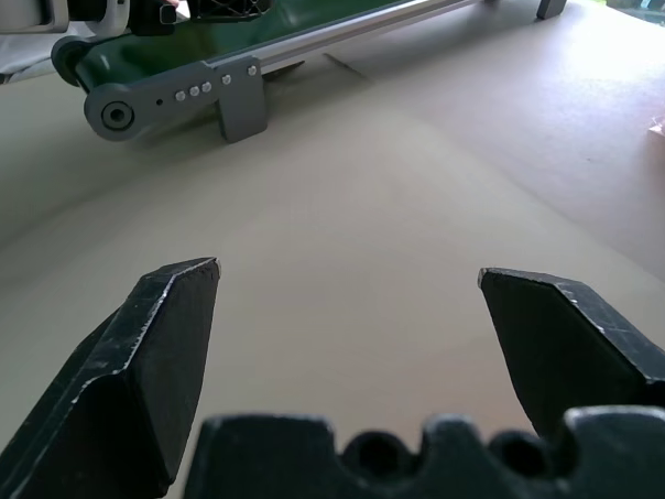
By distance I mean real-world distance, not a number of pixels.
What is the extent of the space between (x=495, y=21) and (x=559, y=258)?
372 millimetres

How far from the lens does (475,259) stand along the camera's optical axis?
0.27 m

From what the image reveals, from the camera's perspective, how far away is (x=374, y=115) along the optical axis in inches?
15.21

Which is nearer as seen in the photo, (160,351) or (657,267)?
(160,351)

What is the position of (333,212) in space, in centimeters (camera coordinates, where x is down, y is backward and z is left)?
(-2.6, -30.1, -0.1)

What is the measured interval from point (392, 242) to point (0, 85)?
44.3 cm

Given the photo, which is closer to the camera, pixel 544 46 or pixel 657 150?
pixel 657 150

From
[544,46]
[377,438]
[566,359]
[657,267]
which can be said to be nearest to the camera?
[377,438]

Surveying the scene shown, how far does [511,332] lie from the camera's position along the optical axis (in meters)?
0.09

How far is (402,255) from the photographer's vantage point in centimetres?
27.5

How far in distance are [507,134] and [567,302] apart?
328 millimetres

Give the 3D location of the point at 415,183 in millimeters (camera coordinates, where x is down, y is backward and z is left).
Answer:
(-49, -324, -61)

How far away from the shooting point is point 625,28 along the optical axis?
0.50 m

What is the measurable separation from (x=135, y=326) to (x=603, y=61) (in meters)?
0.53

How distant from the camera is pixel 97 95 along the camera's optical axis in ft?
0.89

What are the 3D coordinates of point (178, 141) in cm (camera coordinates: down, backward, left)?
(-8.9, -35.7, 12.7)

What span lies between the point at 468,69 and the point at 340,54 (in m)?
0.13

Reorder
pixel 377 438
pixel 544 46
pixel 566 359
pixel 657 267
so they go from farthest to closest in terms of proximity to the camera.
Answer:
pixel 544 46
pixel 657 267
pixel 566 359
pixel 377 438

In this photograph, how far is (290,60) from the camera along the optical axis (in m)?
0.35

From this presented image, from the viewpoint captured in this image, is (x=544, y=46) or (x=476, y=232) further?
(x=544, y=46)

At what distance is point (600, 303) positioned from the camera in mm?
72

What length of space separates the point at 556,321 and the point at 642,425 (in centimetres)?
2.7

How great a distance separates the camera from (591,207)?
305 mm
